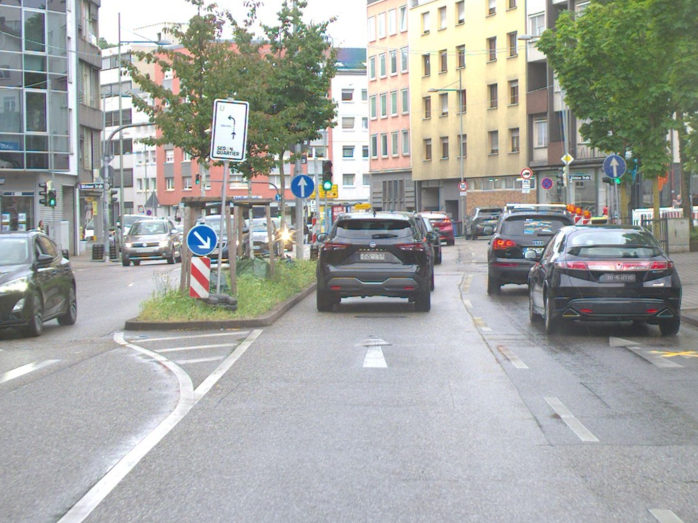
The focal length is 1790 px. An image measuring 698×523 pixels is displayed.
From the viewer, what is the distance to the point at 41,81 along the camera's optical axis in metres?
67.4

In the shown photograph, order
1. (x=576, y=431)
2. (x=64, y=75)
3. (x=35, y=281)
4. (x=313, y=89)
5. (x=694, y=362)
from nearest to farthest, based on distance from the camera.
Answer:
(x=576, y=431)
(x=694, y=362)
(x=35, y=281)
(x=313, y=89)
(x=64, y=75)

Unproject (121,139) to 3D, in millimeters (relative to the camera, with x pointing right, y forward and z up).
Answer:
(-8788, 69279, 4662)

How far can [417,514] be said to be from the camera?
9.14 m

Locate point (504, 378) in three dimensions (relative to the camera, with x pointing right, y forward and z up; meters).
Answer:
(1.47, 16.89, -1.10)

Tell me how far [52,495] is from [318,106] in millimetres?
23472

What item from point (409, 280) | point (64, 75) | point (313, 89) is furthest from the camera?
point (64, 75)

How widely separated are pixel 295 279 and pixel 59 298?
8.55m

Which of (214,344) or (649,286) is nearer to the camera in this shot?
(214,344)

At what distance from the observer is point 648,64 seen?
36.9 metres

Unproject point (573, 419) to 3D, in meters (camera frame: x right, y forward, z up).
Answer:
(1.71, 13.58, -1.19)

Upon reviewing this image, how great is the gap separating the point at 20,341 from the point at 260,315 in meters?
3.64

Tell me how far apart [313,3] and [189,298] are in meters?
16.5

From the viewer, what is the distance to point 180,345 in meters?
20.6

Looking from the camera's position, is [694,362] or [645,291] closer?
[694,362]

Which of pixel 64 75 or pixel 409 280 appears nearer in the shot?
pixel 409 280

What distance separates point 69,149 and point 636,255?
141ft

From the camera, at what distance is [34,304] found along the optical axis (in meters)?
24.1

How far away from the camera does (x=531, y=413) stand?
14003mm

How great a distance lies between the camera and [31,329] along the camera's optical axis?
24828mm

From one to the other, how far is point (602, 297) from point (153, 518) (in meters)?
14.4

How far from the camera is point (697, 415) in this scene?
45.3 feet

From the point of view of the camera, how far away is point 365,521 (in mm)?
8938
